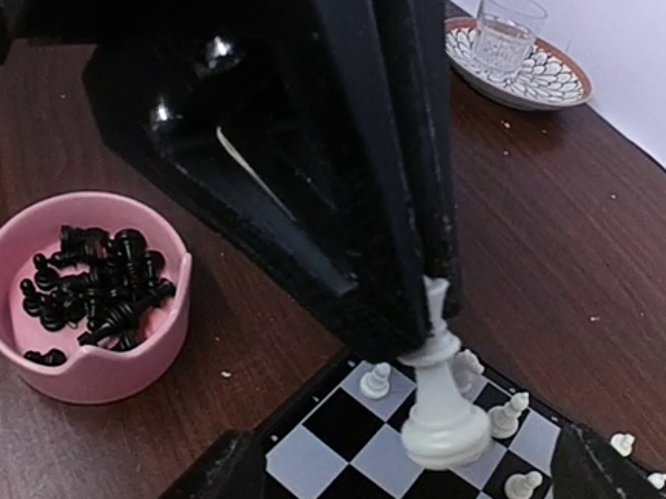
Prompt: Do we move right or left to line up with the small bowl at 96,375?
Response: Left

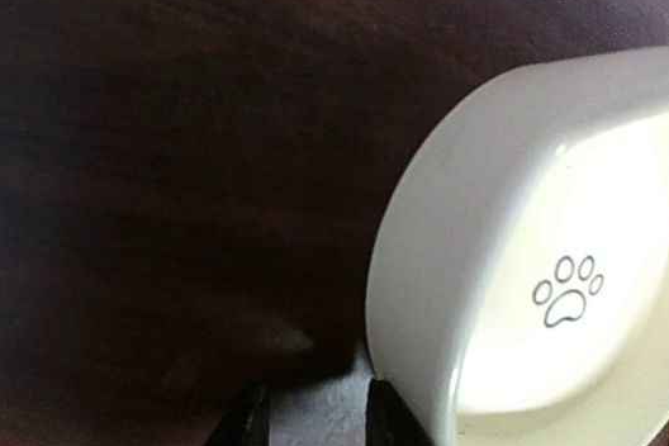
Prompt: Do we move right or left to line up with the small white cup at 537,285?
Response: Right

